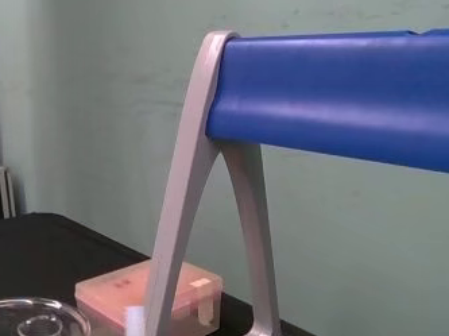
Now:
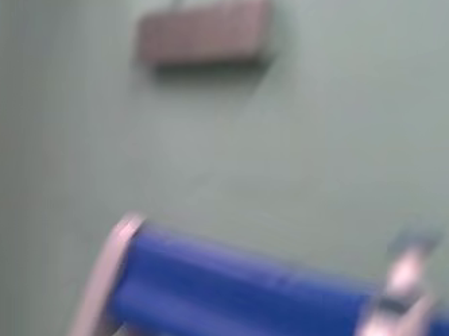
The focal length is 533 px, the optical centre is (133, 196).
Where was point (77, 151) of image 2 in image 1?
[153, 21]
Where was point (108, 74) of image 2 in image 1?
out of view
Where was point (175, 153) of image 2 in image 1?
out of view
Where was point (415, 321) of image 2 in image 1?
out of view
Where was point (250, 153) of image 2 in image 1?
out of view
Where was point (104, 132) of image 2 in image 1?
out of view
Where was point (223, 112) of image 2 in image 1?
out of view
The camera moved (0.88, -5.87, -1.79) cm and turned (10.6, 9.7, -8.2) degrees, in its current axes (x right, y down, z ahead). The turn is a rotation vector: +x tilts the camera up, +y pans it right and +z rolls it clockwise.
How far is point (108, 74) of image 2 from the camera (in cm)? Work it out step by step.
Match in image 1: out of view, so can't triangulate
Depth by eye ≈ 103.9 cm
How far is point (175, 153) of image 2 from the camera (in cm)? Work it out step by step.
Match in image 1: out of view, so can't triangulate
Depth by eye ≈ 89.8 cm
